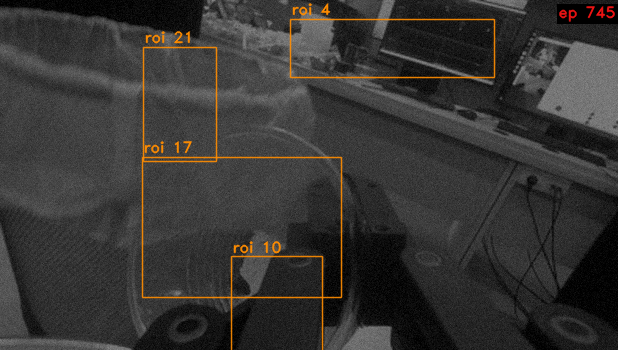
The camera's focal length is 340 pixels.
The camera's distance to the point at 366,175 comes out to 5 feet.
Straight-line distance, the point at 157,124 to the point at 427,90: 6 feet.
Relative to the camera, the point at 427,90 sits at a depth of 6 feet.
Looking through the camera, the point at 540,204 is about 4 feet away.
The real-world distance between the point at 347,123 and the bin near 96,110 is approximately 5 feet.
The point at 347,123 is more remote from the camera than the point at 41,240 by 4 feet.
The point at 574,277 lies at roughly 4 feet from the camera.
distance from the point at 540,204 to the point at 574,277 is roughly 1 foot
